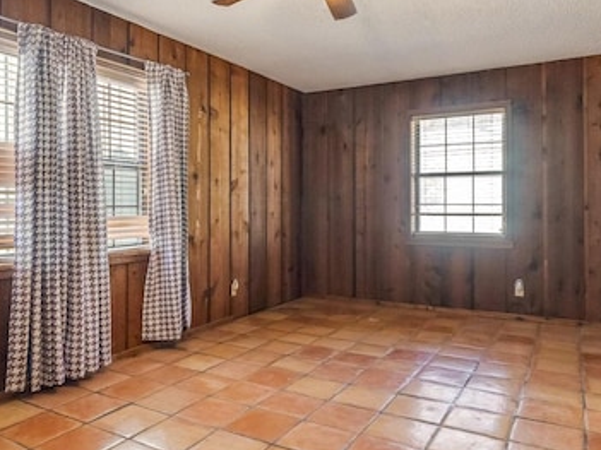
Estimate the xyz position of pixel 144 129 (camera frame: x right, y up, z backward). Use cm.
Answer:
(-114, 70, -350)

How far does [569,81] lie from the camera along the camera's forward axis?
457 cm

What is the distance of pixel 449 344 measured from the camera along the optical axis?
12.9 feet

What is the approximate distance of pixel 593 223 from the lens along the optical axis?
4.57 m

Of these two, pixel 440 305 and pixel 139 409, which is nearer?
pixel 139 409

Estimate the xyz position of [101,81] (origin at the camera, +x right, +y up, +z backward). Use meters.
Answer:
(-1.34, 0.97, -3.19)

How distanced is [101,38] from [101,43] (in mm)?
33

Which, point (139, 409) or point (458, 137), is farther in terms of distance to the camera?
point (458, 137)

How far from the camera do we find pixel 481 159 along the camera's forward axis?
494 centimetres

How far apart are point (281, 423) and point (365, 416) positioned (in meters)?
0.43

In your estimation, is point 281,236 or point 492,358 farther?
point 281,236

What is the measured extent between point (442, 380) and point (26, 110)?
9.44 ft

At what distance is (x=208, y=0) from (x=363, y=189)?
2.88m

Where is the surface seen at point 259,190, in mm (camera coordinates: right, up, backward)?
(-426, 351, -4927)

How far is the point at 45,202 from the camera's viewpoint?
105 inches

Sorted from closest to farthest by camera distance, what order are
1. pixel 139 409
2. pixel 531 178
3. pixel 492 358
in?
1. pixel 139 409
2. pixel 492 358
3. pixel 531 178

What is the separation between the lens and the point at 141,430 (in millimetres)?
2347

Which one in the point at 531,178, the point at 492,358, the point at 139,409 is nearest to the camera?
the point at 139,409

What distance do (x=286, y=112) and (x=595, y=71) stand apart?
113 inches

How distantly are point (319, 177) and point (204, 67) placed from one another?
2.02m

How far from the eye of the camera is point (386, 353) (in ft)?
12.0

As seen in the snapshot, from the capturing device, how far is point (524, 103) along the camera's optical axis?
15.5ft

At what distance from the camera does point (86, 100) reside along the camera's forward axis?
2.89 metres
